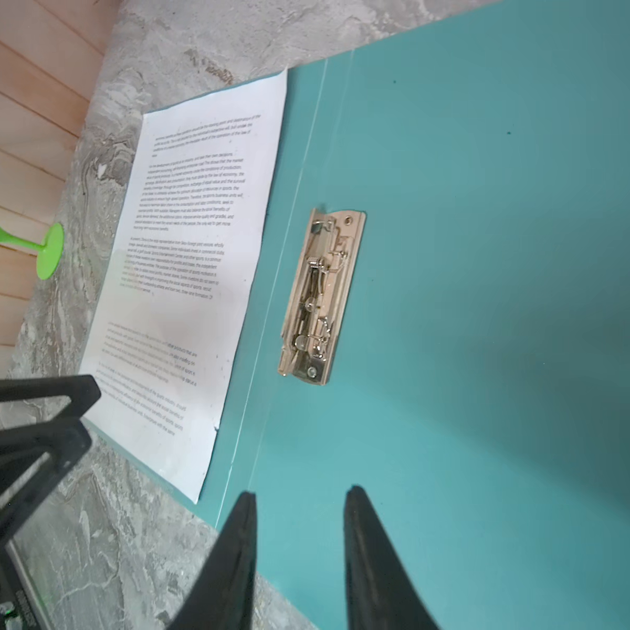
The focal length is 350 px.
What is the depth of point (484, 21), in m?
0.186
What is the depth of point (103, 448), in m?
0.320
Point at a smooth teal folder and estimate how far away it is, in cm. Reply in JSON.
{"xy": [567, 408], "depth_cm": 13.9}
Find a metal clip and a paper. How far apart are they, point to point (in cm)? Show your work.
Metal clip: pixel (315, 311), depth ≈ 21.2 cm
Paper: pixel (171, 307), depth ≈ 29.8 cm
Difference across the image ≈ 11.5 cm
Depth difference = 29.8 − 21.2 = 8.6 cm
Total distance = √(difference across the image² + depth difference²) = √(11.5² + 8.6²) = 14.4 cm
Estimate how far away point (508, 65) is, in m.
0.175
